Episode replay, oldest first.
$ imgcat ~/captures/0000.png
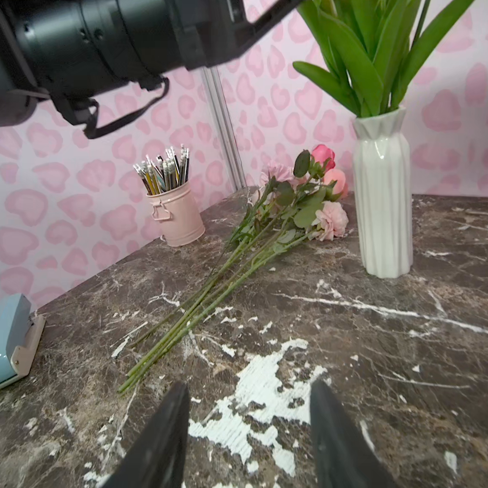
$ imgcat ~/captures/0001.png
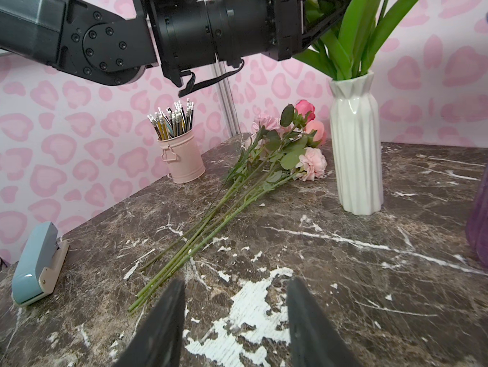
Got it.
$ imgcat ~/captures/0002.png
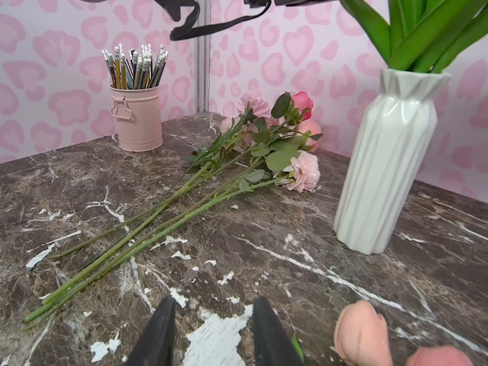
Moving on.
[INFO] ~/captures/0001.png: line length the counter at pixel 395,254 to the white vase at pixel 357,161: 11cm
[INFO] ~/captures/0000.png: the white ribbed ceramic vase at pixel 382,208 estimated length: 18cm
